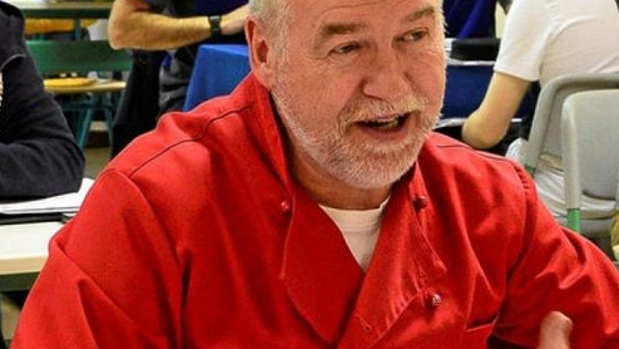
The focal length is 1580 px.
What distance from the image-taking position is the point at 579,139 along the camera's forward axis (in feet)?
12.6

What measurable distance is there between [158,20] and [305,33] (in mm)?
3275

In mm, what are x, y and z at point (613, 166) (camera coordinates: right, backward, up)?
(756, -3933, 20)

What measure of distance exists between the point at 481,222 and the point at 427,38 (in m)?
0.24

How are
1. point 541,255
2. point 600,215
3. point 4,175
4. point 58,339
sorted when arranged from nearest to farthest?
1. point 58,339
2. point 541,255
3. point 4,175
4. point 600,215

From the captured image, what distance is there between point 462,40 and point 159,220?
352 cm

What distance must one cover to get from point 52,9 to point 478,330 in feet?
17.0

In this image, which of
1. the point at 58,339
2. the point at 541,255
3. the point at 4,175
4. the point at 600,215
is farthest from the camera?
the point at 600,215

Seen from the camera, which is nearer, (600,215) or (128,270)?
(128,270)

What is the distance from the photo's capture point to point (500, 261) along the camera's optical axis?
1954mm

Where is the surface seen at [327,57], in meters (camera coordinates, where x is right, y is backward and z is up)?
(0.02, -1.89, 0.14)

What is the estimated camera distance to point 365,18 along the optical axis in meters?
1.88

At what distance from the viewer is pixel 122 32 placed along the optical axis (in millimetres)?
5173

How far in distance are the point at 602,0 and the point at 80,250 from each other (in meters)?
2.97

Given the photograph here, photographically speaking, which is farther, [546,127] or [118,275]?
[546,127]

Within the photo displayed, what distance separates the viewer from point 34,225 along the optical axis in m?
2.99

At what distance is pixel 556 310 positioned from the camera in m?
1.98

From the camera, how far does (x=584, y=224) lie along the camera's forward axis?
402 cm

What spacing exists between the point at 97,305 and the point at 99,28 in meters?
6.52

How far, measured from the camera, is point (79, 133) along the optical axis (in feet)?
23.2

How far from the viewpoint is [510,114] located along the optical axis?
14.6 ft

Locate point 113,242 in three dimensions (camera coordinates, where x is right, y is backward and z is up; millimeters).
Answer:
(-216, -1734, -75)

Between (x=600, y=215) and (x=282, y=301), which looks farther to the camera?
(x=600, y=215)
